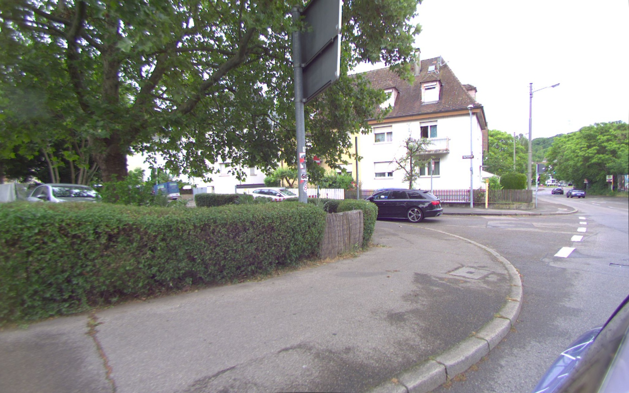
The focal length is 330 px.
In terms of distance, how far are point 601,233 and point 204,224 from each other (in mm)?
12989

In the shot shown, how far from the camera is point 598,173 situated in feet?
195

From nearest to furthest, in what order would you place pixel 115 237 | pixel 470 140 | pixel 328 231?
1. pixel 115 237
2. pixel 328 231
3. pixel 470 140

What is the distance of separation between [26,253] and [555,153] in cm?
9889

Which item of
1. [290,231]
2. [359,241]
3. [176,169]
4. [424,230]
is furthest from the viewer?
[176,169]

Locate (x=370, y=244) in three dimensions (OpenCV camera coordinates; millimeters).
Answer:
(1456, 1195, 7852)

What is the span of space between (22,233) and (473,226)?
13.4m

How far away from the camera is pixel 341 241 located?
6.49 metres

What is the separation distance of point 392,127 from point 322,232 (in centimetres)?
2279

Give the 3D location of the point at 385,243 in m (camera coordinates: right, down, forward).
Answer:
(1.83, 1.20, 7.91)

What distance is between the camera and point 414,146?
2252cm

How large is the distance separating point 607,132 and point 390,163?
50662 mm

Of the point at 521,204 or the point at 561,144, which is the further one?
the point at 561,144

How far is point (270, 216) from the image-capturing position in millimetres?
4709

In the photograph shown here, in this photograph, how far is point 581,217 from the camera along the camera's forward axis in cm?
1623

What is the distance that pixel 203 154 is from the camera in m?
11.5

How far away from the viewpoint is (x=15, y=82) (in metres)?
5.14

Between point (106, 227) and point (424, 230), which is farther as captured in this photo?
point (424, 230)

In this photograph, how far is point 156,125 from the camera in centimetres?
639

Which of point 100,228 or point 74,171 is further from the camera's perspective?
point 74,171

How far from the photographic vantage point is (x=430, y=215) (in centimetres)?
1426

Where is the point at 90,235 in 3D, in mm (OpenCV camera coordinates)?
(-2192, 414, 3249)

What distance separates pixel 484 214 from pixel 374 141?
11877 mm
